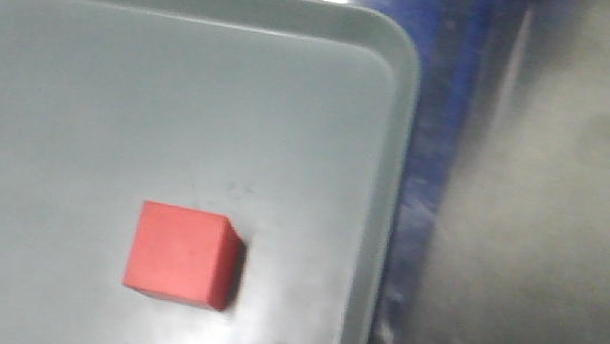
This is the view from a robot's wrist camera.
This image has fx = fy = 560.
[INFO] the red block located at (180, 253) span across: 3.6 centimetres
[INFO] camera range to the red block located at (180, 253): 21.4 centimetres
